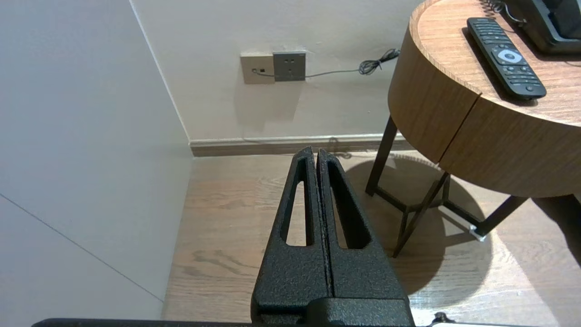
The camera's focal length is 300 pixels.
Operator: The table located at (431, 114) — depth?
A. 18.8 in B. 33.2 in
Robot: A.
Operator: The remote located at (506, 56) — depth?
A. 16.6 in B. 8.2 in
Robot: A.
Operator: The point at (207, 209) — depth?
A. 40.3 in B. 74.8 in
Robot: A.
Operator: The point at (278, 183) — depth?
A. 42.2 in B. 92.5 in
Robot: A.
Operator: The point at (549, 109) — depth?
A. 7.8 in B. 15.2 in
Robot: B.
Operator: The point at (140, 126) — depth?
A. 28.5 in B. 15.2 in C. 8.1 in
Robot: A.
